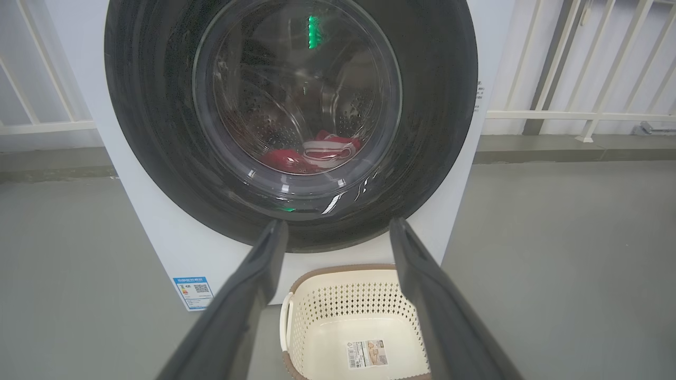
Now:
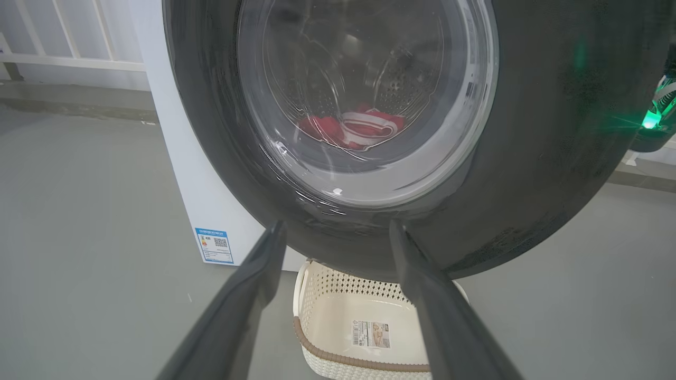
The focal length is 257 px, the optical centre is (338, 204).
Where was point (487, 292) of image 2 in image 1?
[474, 288]
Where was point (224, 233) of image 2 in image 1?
[203, 278]
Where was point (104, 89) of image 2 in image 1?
[68, 150]
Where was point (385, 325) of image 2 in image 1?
[380, 341]
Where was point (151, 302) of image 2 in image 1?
[138, 363]
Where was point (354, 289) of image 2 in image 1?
[343, 311]
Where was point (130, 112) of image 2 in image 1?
[97, 169]
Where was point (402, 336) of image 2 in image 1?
[398, 350]
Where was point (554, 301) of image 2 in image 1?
[539, 286]
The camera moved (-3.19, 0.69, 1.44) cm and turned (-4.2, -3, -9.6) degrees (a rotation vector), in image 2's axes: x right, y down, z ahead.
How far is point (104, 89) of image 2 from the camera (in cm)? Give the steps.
Same point in image 1: (68, 150)
Lens distortion: too large to triangulate
Estimated depth ≈ 126.7 cm
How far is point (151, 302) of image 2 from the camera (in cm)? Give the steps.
Same point in image 1: (138, 363)
Lens distortion: too large to triangulate
Estimated depth ≈ 56.0 cm
